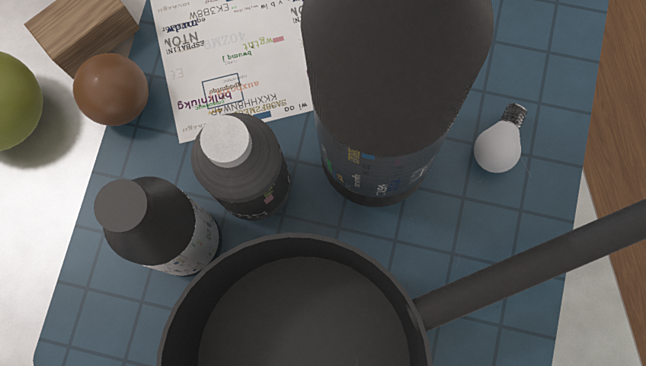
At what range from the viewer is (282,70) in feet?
1.780

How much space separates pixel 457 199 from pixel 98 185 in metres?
0.288

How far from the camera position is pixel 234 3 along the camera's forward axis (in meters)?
0.557

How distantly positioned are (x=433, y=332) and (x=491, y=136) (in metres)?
0.153

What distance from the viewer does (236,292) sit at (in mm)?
500

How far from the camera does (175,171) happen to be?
52.7cm

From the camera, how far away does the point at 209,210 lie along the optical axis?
519mm

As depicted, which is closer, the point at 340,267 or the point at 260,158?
the point at 260,158

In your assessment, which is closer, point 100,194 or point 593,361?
point 100,194

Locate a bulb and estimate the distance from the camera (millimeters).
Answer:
(501, 141), 486 millimeters

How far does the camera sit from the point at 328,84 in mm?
291

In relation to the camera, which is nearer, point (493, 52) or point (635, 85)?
point (493, 52)

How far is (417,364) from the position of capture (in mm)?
440

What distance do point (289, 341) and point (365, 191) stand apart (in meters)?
0.130

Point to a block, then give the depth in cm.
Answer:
(81, 30), 51.1 cm

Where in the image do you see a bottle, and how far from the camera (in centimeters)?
(241, 165), 41.1 centimeters

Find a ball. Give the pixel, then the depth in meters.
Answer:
(110, 89), 0.487 meters

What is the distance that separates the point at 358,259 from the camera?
0.435 metres

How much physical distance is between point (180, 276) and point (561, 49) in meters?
0.359

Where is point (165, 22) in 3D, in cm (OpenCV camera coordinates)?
(-13.4, -13.7, 55.6)

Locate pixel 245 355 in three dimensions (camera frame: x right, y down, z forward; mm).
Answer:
(-58, 130, 490)
